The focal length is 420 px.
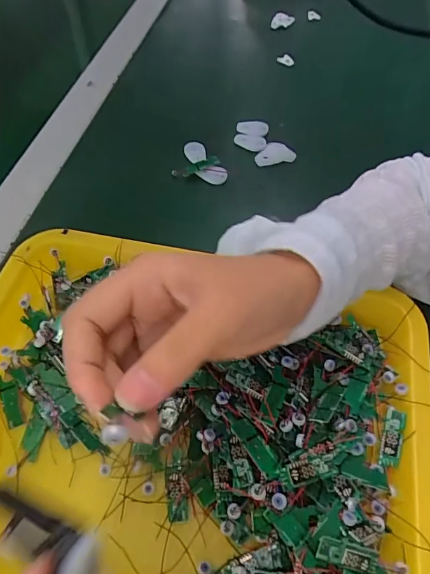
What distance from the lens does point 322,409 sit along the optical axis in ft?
0.859

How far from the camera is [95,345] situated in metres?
0.159

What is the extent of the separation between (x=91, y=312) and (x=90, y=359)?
0.018 meters

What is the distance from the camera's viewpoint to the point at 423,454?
0.256 meters

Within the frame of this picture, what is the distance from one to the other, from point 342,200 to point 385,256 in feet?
0.148

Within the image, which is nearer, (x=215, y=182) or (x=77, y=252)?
(x=77, y=252)

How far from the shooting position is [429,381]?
0.928 feet

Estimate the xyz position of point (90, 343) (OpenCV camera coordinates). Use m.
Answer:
(-0.047, 0.021, 0.157)

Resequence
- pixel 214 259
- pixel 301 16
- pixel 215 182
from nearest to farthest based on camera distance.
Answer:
pixel 214 259
pixel 215 182
pixel 301 16

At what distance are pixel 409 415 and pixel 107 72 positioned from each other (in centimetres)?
107.7

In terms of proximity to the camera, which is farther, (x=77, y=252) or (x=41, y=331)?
(x=77, y=252)

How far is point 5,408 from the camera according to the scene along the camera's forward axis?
30.2 centimetres

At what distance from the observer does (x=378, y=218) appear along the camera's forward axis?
260mm

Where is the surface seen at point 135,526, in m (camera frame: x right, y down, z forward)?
(-0.049, 0.147, 0.256)

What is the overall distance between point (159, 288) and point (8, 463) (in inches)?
7.77

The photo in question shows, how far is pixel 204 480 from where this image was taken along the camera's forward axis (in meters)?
0.263

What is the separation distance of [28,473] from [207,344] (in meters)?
0.198

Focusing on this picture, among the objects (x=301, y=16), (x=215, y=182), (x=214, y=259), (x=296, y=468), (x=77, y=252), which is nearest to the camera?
(x=214, y=259)

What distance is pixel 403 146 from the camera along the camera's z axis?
1.001 m

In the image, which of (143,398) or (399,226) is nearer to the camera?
(143,398)

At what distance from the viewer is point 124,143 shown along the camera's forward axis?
0.441m

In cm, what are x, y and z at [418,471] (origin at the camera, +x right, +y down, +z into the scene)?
(12.3, 11.1, 25.1)
